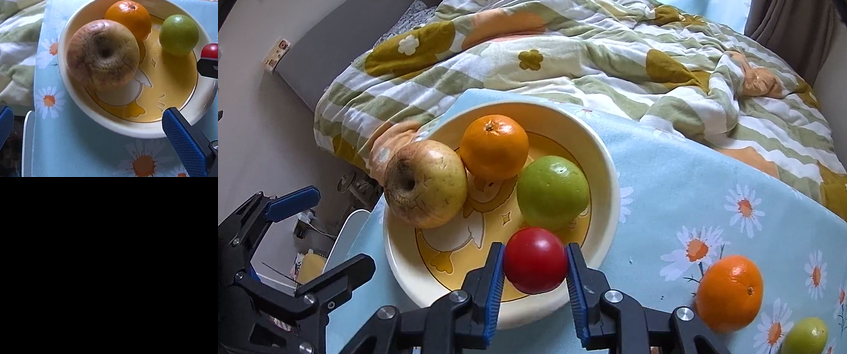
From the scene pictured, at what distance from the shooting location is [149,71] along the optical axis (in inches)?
8.47

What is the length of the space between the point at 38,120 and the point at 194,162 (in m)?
0.160

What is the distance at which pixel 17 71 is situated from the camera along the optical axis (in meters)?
0.383

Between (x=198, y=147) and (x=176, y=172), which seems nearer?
(x=198, y=147)

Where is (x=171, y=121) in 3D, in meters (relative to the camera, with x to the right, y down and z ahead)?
(0.039, 0.021, 0.102)

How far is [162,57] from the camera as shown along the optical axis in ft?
0.735

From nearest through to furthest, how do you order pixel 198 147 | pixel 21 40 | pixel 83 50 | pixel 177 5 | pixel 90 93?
pixel 198 147
pixel 83 50
pixel 90 93
pixel 177 5
pixel 21 40

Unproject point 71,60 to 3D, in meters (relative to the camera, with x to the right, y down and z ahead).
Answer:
(-0.034, -0.025, 0.154)

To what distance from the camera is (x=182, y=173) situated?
7.03 inches

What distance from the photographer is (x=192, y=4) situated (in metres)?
0.283

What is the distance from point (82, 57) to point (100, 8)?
11.1 centimetres

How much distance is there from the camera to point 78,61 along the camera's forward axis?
0.151 meters

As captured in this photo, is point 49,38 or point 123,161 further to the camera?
point 49,38

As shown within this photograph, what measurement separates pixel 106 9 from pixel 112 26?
0.289 ft

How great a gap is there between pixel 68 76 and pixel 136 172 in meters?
0.128

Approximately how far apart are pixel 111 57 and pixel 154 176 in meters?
0.139

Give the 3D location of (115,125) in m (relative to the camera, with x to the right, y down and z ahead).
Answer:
(0.007, 0.034, 0.159)

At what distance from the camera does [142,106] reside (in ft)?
0.650

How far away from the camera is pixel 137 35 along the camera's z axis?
0.201 meters

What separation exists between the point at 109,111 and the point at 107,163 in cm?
5.8

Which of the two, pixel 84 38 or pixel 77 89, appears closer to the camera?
pixel 84 38

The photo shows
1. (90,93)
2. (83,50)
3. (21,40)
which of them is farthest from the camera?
(21,40)

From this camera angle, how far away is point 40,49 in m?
0.220
